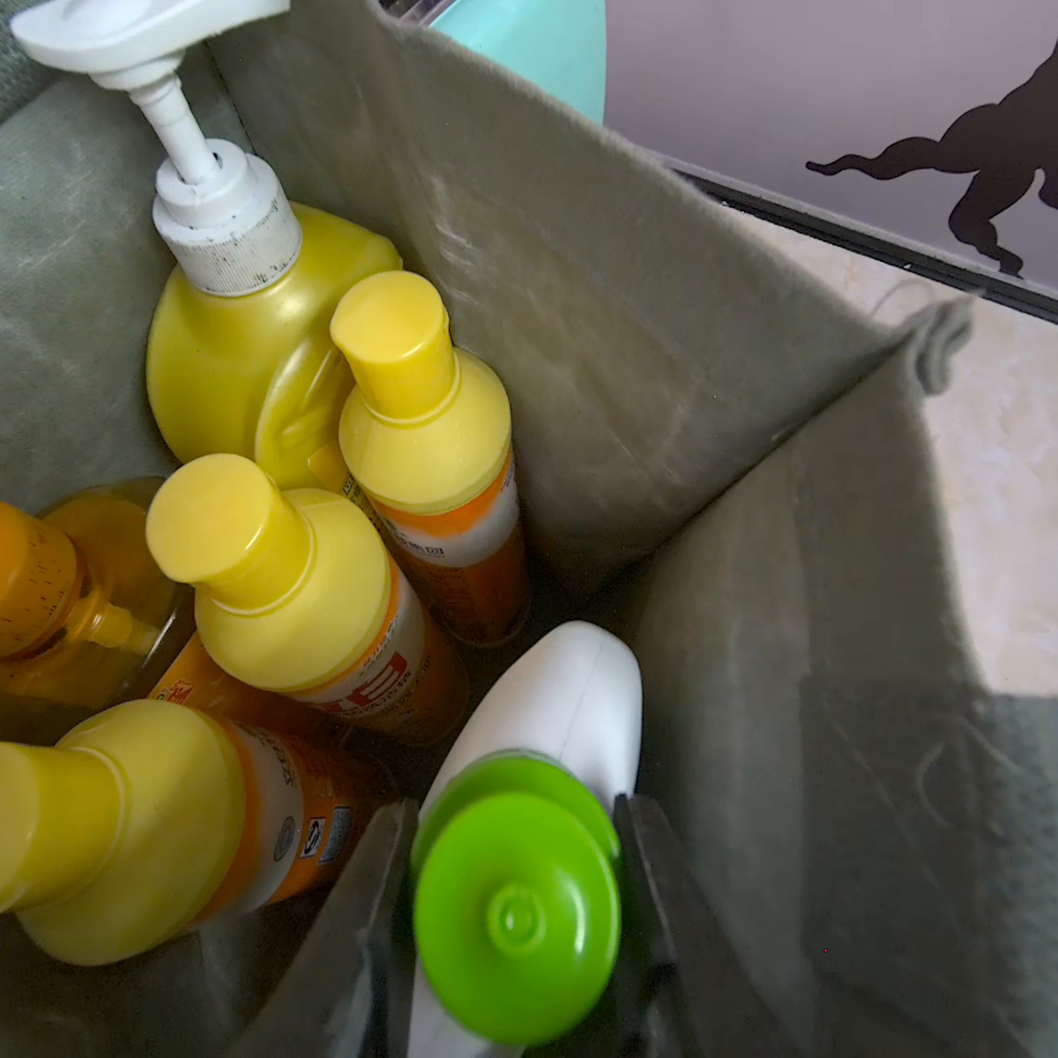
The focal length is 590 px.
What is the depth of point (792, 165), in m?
0.523
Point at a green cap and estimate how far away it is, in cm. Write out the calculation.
Pixel: (512, 857)
Opposite edges: (415, 902), (618, 899)
Span in the image = √((618 - 415)² + (902 - 899)²) = 203 px
Physical span ≈ 2.3 cm
Depth = focal length × physical span / span in the image = 590 × 2.3 / 203 = 6.7 cm
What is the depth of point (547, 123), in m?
0.115
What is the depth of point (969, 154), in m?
0.448
